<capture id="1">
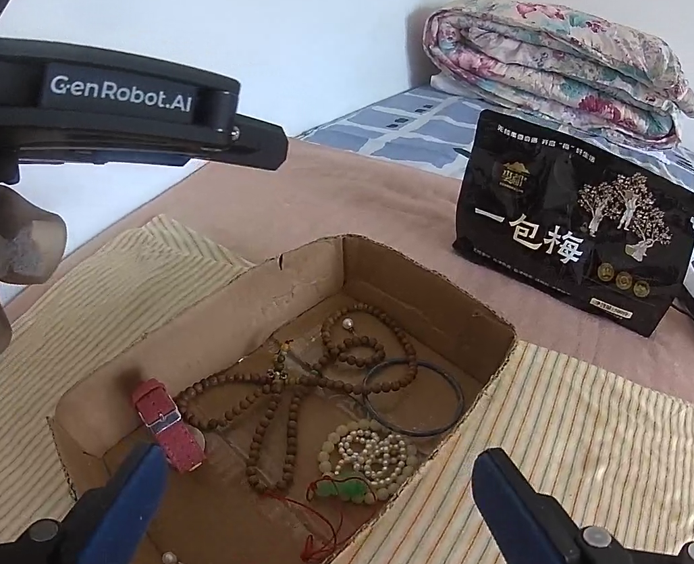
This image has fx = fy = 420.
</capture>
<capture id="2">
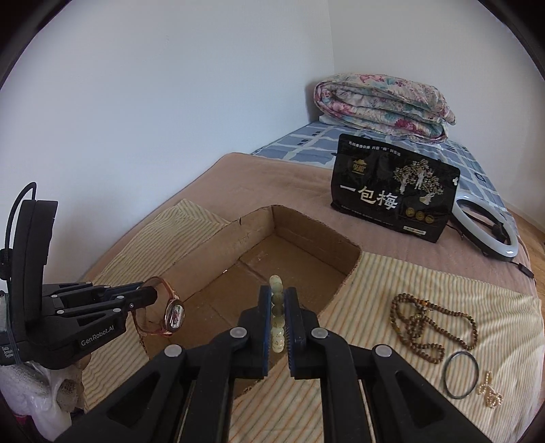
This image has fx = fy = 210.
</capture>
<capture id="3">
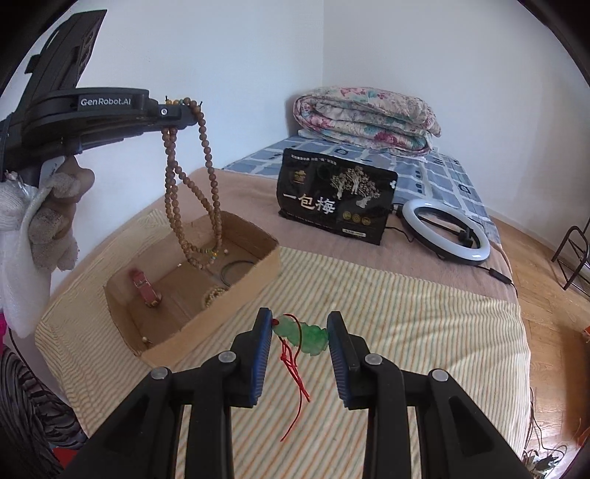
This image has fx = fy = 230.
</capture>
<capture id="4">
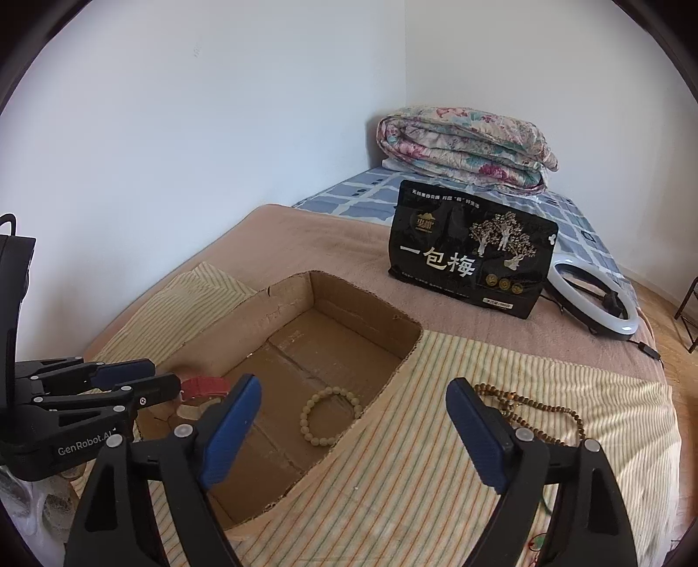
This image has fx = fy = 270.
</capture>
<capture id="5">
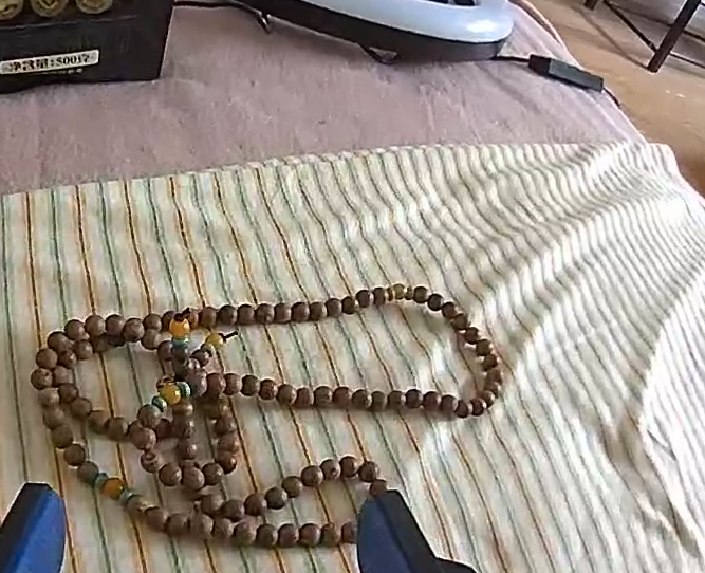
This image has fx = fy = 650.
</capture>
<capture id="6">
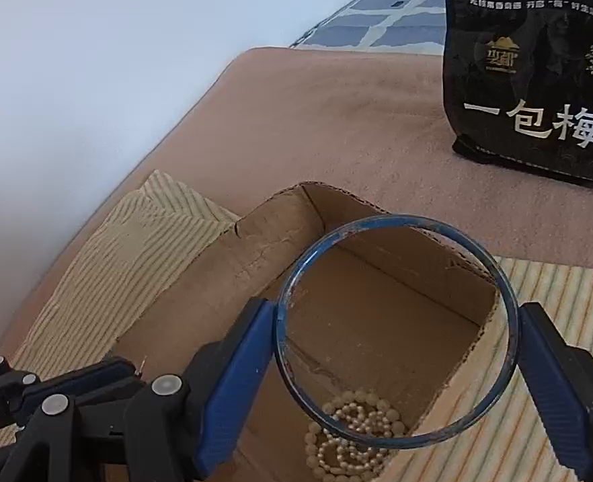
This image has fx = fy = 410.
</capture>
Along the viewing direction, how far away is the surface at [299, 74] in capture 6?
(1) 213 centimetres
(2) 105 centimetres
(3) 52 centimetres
(3)

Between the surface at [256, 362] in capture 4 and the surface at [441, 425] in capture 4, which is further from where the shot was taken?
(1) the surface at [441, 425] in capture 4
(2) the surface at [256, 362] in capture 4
(2)

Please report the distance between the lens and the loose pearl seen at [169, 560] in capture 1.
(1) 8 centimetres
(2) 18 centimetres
(2)

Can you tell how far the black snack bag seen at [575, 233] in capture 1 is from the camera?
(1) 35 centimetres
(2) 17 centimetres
(1)

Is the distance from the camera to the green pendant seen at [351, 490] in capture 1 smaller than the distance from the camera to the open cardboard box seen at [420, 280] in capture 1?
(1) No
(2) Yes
(2)

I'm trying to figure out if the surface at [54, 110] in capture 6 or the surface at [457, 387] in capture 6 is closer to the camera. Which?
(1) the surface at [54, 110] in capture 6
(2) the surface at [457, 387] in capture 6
(2)

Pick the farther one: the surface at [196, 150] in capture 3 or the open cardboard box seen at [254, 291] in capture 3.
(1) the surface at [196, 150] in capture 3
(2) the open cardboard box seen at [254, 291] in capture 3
(1)

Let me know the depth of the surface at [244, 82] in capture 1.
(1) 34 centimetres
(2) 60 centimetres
(2)

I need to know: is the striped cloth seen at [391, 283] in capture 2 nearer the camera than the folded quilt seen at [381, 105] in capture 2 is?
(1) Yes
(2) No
(1)

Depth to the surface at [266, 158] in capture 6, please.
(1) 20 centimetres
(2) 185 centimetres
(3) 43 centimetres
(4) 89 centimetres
(3)

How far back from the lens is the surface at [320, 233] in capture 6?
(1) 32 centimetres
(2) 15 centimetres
(1)

